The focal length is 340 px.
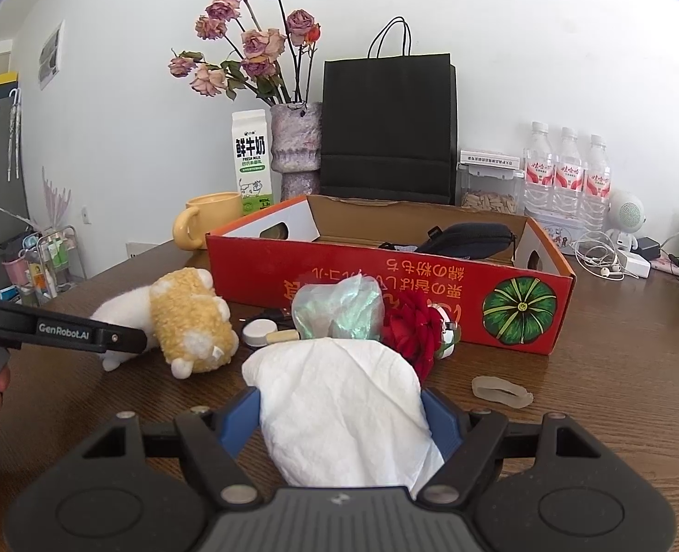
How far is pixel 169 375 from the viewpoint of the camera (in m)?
0.227

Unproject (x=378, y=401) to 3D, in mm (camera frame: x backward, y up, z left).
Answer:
(-128, -49, -15)

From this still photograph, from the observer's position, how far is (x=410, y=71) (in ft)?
1.723

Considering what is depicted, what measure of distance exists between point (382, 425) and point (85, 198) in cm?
174.2

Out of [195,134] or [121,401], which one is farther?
[195,134]

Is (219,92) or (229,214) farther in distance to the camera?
(219,92)

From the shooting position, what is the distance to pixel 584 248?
1.635 ft

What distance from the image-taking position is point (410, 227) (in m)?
0.468

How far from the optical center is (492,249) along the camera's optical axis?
0.287 m

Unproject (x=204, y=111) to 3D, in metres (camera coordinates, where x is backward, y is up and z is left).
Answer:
(-0.856, 0.482, 0.384)

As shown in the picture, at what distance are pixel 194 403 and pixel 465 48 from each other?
0.735 meters

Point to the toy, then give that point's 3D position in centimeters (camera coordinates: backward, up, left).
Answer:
[189,321], at (-21.4, -2.9, 10.1)

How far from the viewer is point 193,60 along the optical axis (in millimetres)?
612

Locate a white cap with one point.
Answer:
(258, 330)

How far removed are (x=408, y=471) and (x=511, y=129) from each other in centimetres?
66.8

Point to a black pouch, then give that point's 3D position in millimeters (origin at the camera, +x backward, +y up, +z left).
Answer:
(471, 242), at (-287, 31, -116)

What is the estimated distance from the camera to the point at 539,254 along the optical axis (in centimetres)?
31.7

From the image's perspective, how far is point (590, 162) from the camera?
495 mm

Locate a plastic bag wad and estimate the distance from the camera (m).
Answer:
(337, 312), 0.217 m

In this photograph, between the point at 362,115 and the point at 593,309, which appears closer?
the point at 593,309

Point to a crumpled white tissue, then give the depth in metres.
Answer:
(341, 395), 0.132 metres

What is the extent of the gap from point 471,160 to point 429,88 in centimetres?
15.4
